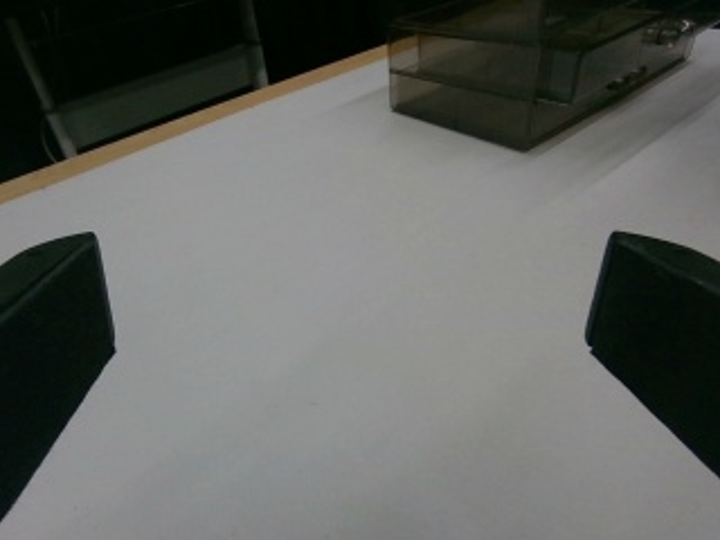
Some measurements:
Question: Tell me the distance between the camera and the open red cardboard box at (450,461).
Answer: I can't spot any open red cardboard box.

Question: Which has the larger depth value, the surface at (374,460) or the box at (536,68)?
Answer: Farther: the box at (536,68)

